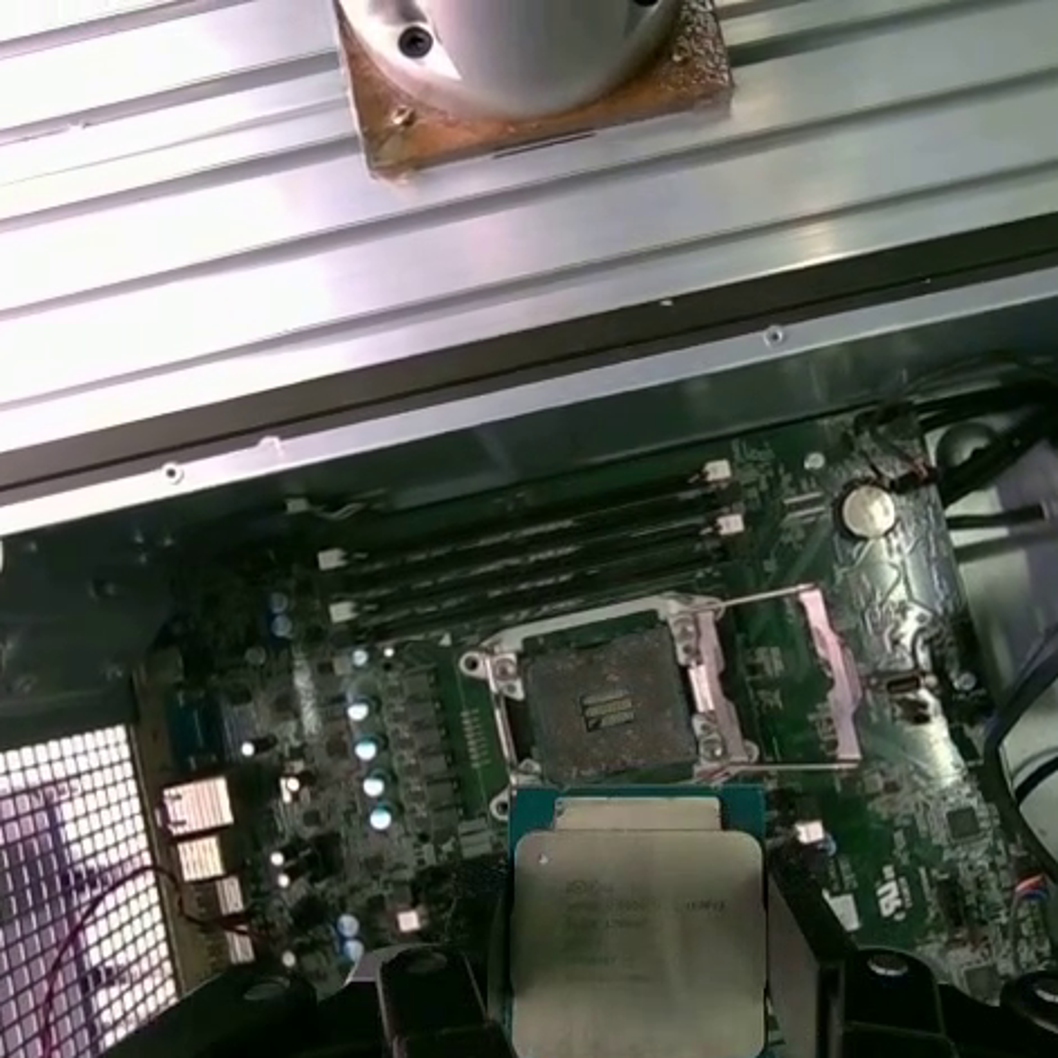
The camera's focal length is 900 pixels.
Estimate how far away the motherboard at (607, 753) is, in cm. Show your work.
Actual size: about 30.5 cm
Opposite edges: (160, 821), (986, 697)
Size in the image = sqrt((986 - 160)^2 + (821 - 697)^2) = 835 px
Distance = focal length * actual size / size in the image = 900 * 30.5 / 835 = 32.9 cm
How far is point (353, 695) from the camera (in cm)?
34.1
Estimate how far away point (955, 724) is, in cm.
33.7
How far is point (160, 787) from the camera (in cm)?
31.3
